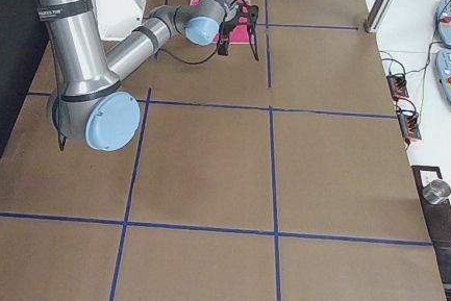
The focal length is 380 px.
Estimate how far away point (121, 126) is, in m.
0.734
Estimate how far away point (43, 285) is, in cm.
93.5
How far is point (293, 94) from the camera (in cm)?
127.4
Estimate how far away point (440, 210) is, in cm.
108.2
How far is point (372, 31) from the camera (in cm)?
141.3
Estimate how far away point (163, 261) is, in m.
0.967
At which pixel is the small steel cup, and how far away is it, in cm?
(436, 191), 109.6 cm
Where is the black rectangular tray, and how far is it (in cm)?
(440, 219), 106.8 cm
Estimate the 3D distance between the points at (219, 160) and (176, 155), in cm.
12.7
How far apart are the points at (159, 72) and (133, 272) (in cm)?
66.0
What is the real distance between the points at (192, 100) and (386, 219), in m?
0.660
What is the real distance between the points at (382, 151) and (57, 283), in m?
0.967
